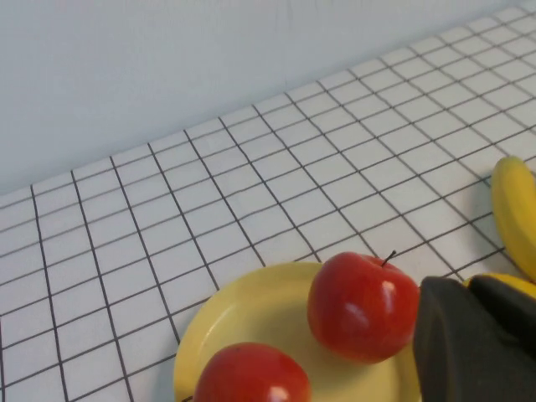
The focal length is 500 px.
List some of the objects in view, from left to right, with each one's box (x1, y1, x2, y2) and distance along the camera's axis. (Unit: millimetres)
- yellow plate: [174, 263, 420, 402]; 438 mm
- red apple: [193, 343, 312, 402]; 311 mm
- red apple: [307, 252, 420, 363]; 332 mm
- yellow banana: [492, 157, 536, 281]; 449 mm

